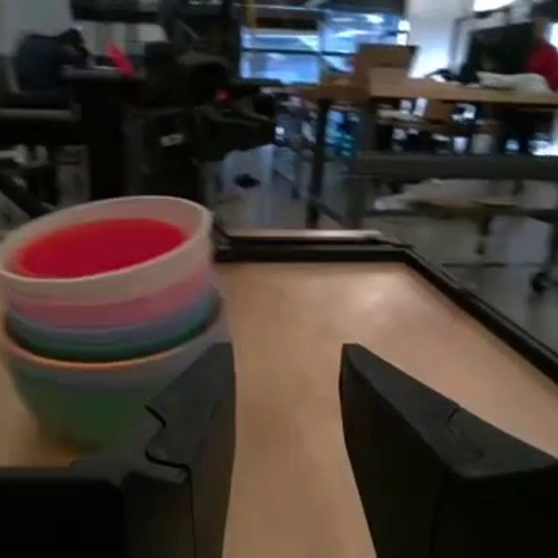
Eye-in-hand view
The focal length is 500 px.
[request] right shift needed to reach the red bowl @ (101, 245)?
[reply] no
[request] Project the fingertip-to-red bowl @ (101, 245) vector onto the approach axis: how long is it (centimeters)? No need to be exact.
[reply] 30 centimetres from the fingertips.
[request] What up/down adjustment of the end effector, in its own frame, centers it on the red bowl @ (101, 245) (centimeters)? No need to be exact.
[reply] The gripper should go 6 centimetres down.
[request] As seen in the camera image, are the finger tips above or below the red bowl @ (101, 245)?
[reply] The finger tips appear below the red bowl @ (101, 245) in the camera image.
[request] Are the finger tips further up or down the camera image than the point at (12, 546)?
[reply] The finger tips are further up in the camera image.
